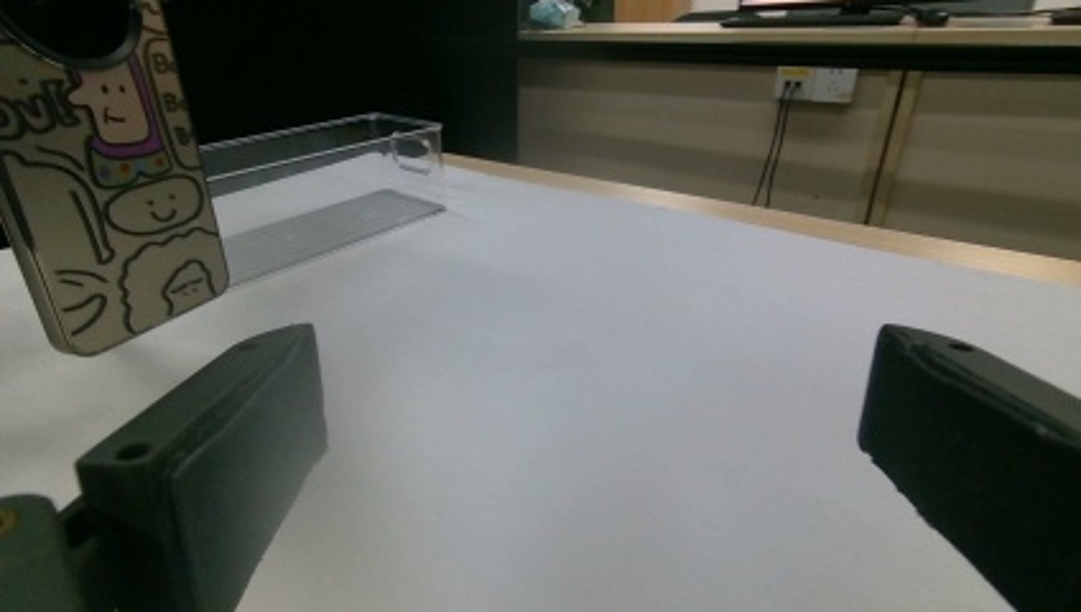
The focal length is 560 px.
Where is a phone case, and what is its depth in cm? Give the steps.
Pixel: (110, 225)
Edges: (67, 53), (137, 333)
Size in pixels = √((137 - 67)² + (333 - 53)²) = 289 px
Real size ≈ 10.9 cm
Depth = focal length · real size / size in pixels = 560 · 10.9 / 289 = 21.1 cm
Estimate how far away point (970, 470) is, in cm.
7.1
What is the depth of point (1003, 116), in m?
1.203
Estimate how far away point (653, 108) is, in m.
1.552
